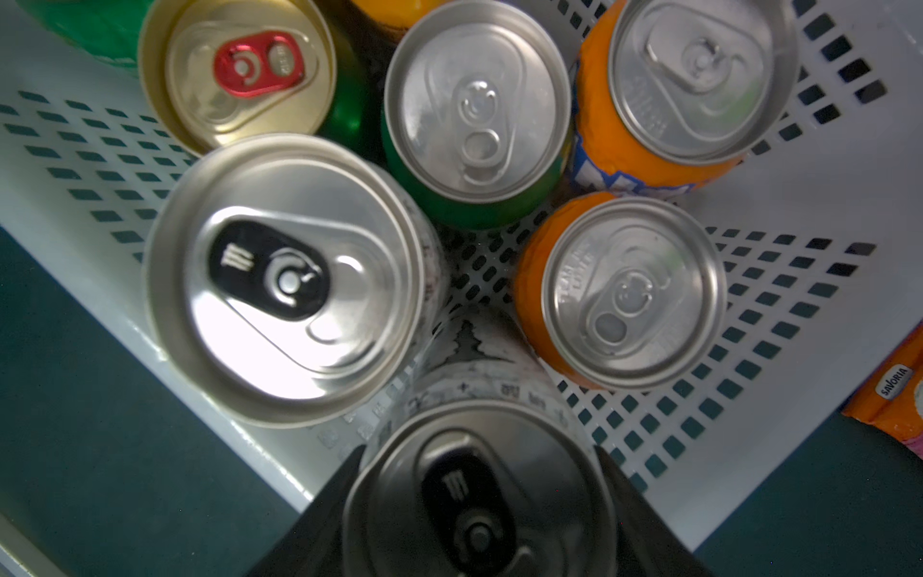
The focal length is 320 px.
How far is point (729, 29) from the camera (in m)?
0.096
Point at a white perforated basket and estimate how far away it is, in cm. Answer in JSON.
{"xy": [831, 147], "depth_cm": 14.4}
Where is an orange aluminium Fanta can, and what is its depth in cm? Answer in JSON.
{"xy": [620, 285], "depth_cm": 9.8}
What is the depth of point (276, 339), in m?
0.066
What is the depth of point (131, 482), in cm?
22.3
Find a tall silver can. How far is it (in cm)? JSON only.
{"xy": [296, 281], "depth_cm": 6.4}
